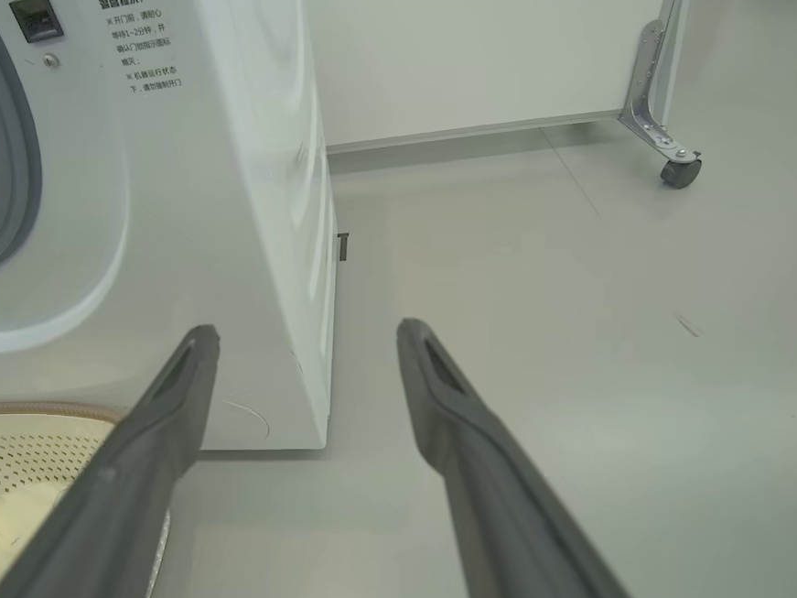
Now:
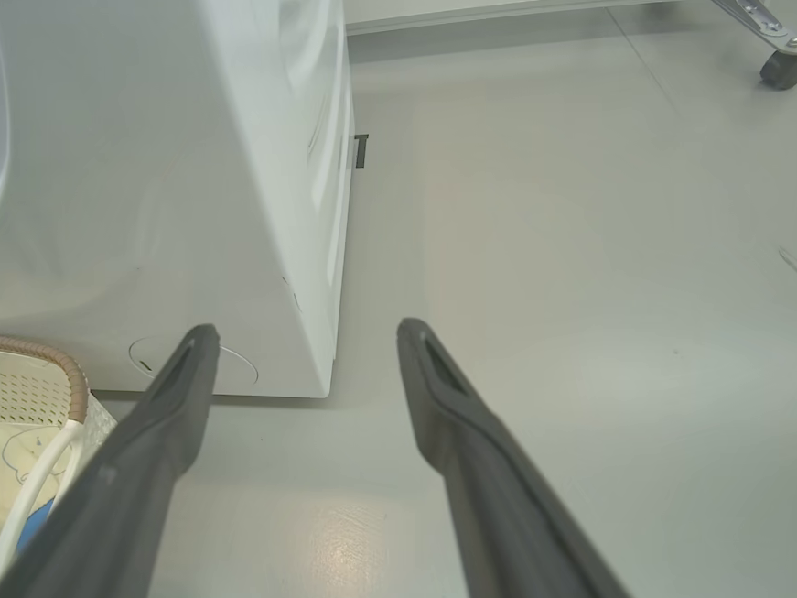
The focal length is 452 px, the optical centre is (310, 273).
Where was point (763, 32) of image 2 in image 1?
[658, 145]
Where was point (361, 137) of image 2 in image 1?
[343, 235]
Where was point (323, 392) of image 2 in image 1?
[321, 443]
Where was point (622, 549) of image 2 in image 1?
hidden
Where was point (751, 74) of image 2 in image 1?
[654, 178]
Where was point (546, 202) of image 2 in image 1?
[495, 286]
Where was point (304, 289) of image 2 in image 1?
[305, 359]
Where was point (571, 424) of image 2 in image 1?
hidden
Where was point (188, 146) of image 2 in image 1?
[235, 267]
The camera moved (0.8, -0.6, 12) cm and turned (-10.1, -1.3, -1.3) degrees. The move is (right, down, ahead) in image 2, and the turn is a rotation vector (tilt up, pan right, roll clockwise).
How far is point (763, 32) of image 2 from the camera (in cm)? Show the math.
Match in image 1: (658, 145)
Lens distortion: too large to triangulate
Depth by eye ~ 58.3 cm
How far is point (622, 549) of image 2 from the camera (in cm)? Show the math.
Match in image 1: hidden, so can't triangulate
Depth by eye ~ 32.1 cm
